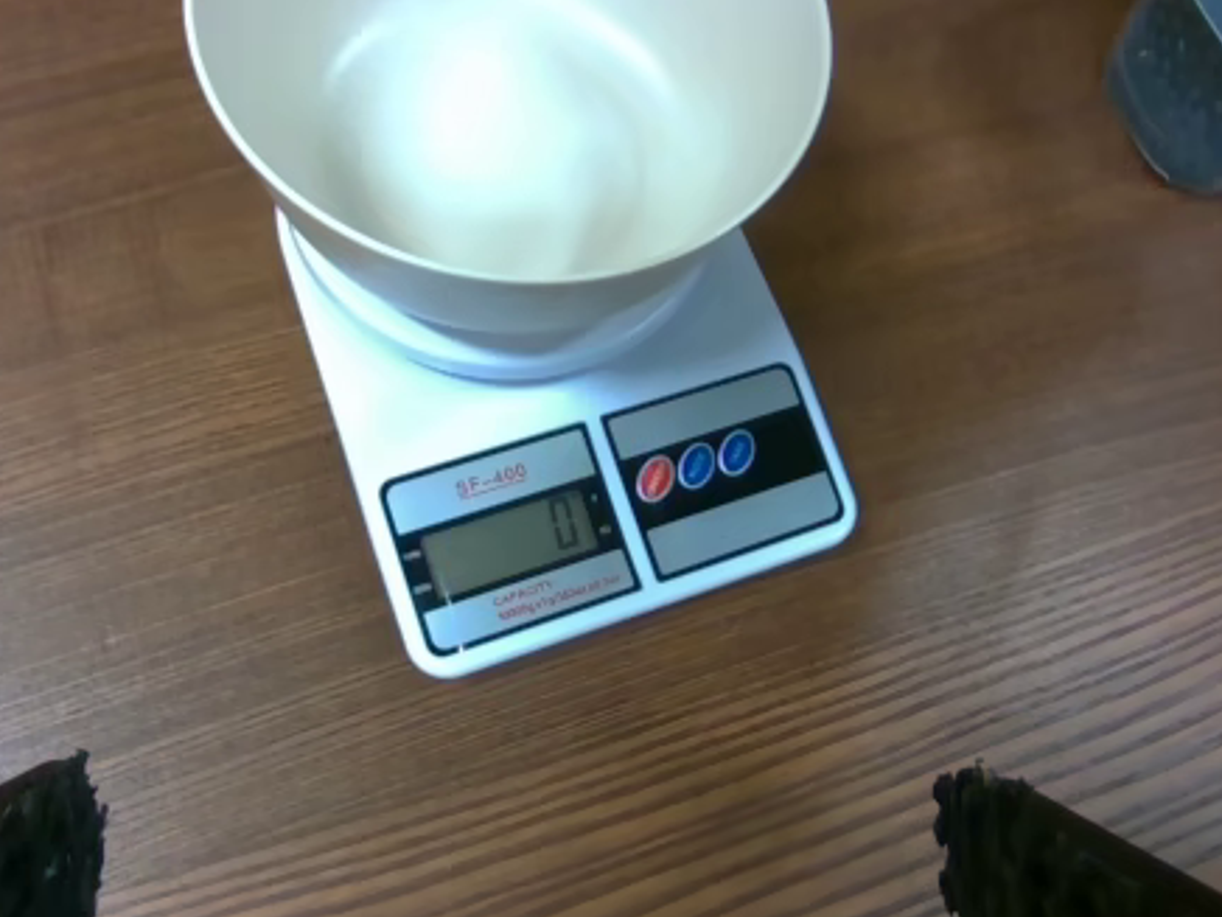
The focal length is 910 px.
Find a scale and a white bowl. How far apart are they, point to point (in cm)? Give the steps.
Scale: pixel (601, 469), depth ≈ 28.6 cm
White bowl: pixel (514, 144), depth ≈ 29.3 cm
Gap across the image ≈ 10.9 cm
Depth gap = 29.3 - 28.6 = 0.7 cm
Total distance = sqrt(gap across the image^2 + depth gap^2) = sqrt(10.9^2 + 0.7^2) = 10.9 cm
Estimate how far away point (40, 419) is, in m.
0.29
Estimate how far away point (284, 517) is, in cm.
29.3
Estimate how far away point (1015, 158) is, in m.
0.36
